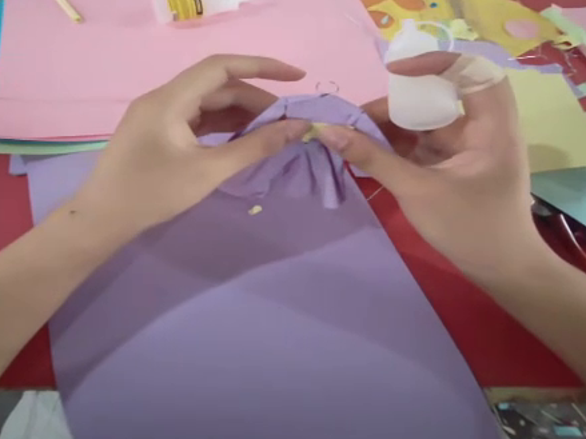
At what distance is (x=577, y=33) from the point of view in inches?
15.02

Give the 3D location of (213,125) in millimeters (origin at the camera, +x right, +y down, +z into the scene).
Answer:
(-46, -73, 236)

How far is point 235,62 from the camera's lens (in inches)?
7.01

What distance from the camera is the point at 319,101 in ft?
0.648

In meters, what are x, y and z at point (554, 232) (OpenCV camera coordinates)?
(0.162, 0.006, 0.301)

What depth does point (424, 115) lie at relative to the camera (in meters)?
0.194

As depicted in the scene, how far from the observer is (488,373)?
0.281 m

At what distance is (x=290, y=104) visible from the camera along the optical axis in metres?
0.200

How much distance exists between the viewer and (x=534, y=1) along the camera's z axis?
1.299 feet

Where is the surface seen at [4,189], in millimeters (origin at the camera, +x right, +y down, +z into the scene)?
(-190, -24, 255)

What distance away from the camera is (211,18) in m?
0.315

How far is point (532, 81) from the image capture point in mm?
313
